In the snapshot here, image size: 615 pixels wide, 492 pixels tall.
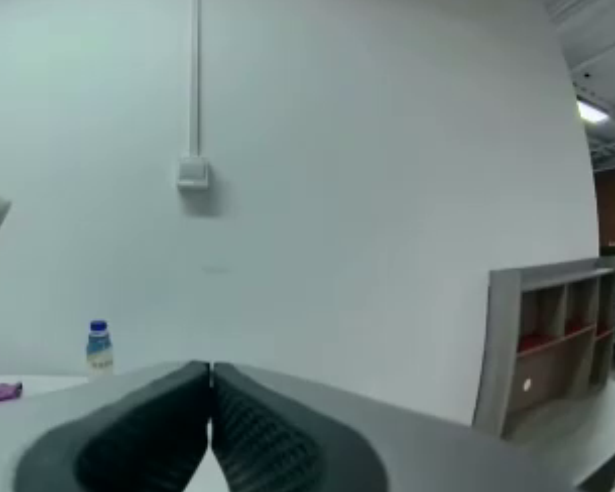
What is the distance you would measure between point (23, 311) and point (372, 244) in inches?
42.26

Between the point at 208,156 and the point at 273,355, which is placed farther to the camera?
the point at 273,355

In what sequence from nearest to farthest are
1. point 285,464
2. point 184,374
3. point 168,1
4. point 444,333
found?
1. point 285,464
2. point 184,374
3. point 168,1
4. point 444,333

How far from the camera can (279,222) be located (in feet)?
2.864

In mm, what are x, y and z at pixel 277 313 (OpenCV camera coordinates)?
(-81, 194, 874)

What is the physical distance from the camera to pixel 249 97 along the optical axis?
839 mm

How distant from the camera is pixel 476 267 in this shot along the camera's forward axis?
3.699 feet

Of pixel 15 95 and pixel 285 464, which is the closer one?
pixel 285 464

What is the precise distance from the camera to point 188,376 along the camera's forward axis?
0.318ft

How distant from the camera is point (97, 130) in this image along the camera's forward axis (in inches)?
27.14

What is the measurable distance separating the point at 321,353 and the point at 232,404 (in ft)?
2.863

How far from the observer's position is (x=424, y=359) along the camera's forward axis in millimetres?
1052

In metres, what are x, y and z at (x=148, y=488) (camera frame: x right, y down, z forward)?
(-0.041, 0.075, 0.071)

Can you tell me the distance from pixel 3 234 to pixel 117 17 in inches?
31.67

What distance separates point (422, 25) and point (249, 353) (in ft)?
4.485

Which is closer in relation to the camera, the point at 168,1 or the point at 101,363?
the point at 101,363

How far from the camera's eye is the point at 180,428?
0.292 ft

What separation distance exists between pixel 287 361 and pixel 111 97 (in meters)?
0.947

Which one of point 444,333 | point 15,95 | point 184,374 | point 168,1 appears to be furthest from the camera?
point 444,333

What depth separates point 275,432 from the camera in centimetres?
7.7

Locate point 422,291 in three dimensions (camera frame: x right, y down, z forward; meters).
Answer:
(0.382, 0.151, 1.040)

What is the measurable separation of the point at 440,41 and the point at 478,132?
393mm

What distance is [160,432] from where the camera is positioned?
78 mm
